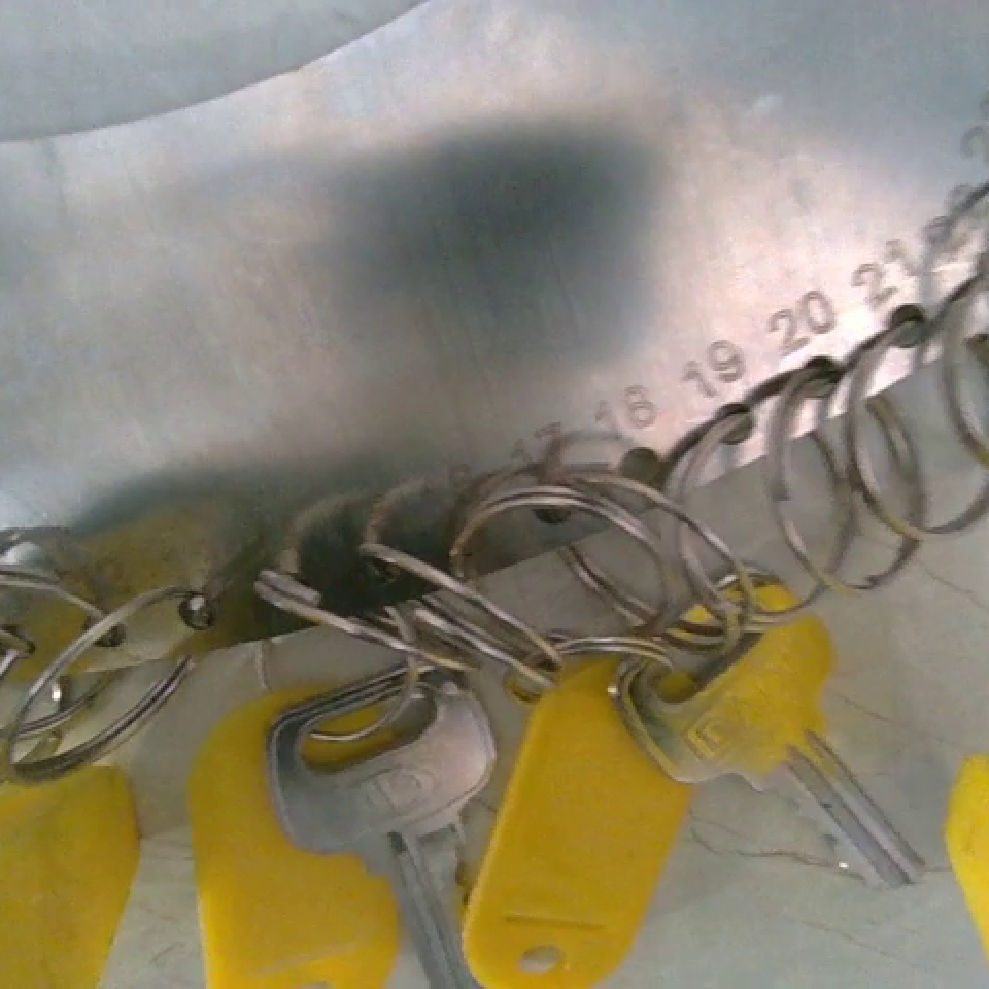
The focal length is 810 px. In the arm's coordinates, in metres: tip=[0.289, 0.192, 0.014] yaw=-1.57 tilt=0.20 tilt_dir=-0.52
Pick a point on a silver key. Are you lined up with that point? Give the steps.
Silver key: pixel (388, 808)
Where the gripper would land: (540, 800)
Error right in the image ≈ -0.018 m
Error up in the image ≈ -0.002 m
Image right, in the arm's axes = (cos(yaw), sin(yaw)) = (cos(-1.57), sin(-1.57)) = (0.001, -1.000)
Image up, in the arm's axes = (-sin(yaw), cos(yaw)) = (1.000, 0.001)
Move = error right · image right + error up · image up = -0.018 · (0.001, -1.000) + (-0.002) · (1.000, 0.001) = (-0.002, 0.018) m
New position = tip + move = (0.289, 0.192) + (-0.002, 0.018) = (0.287, 0.210) m
Distance to move = √((-0.002)² + 0.018²) = 0.018 m
Lined up (within 0.02 m)? 0.018 < 0.02, so yes
